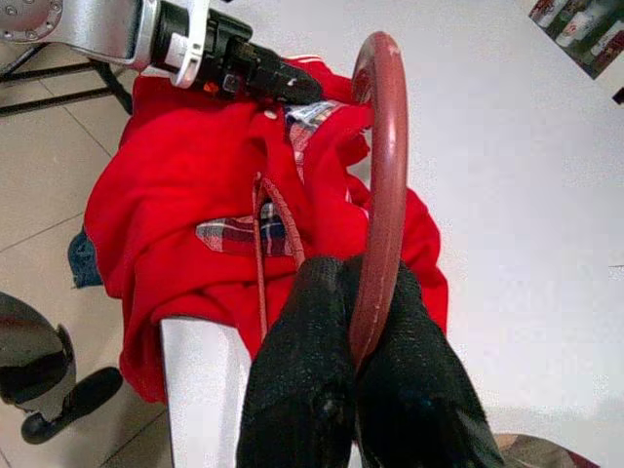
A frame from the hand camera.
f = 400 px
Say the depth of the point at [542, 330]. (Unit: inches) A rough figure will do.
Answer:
12in
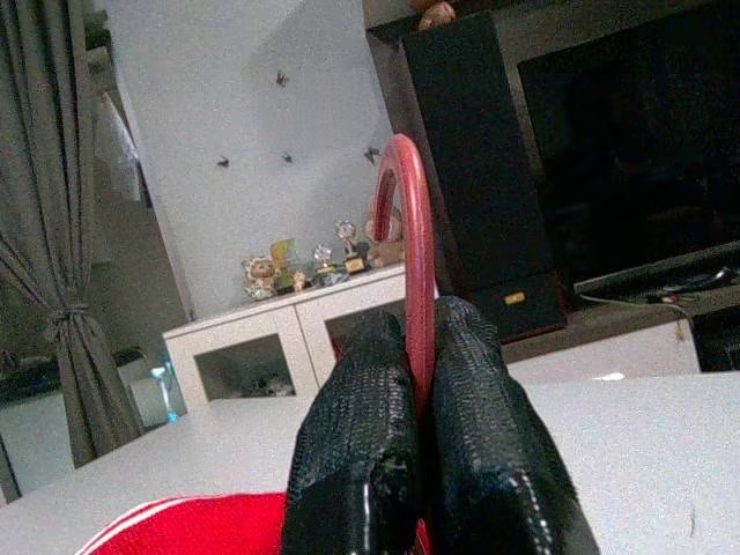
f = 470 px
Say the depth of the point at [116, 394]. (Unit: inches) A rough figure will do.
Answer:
57in
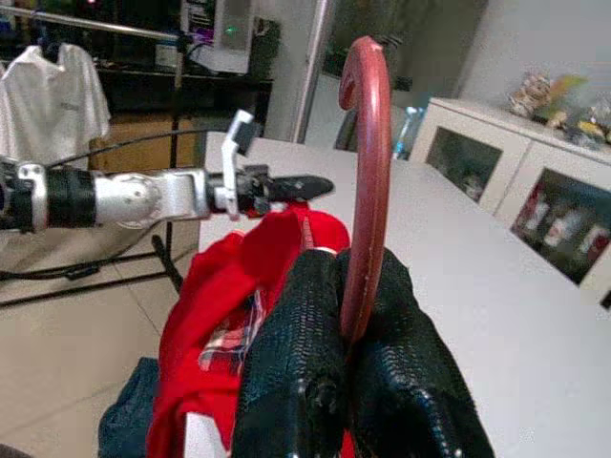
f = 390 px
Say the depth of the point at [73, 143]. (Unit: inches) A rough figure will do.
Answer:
53in
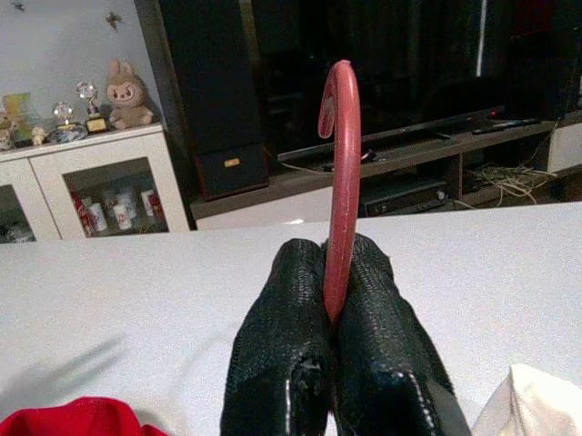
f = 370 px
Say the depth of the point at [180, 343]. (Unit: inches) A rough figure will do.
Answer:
14in
